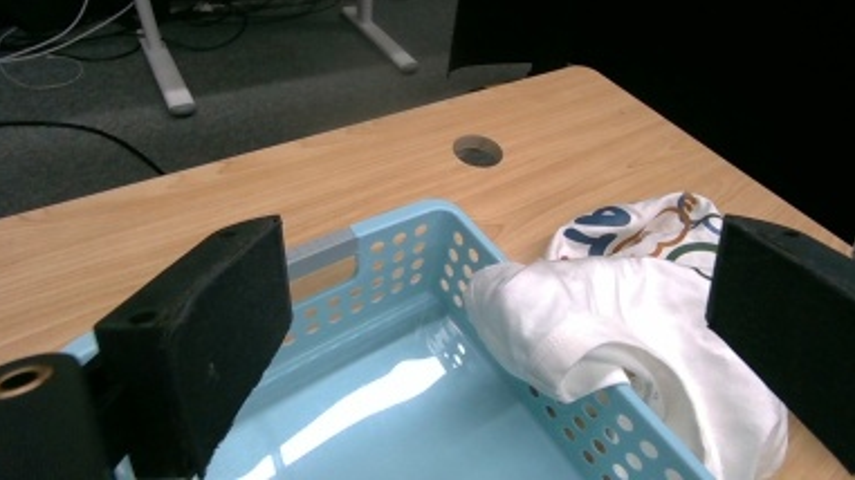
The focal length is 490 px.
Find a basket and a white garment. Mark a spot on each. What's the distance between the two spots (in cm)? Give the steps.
Basket: at (387, 400), depth ≈ 29.3 cm
White garment: at (577, 319), depth ≈ 22.7 cm
Gap across the image ≈ 11.6 cm
Depth gap = 29.3 - 22.7 = 6.6 cm
Straight-line distance = √(gap across the image² + depth gap²) = √(11.6² + 6.6²) = 13.3 cm
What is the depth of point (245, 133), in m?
1.358
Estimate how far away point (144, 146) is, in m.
1.263
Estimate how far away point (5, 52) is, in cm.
144.1
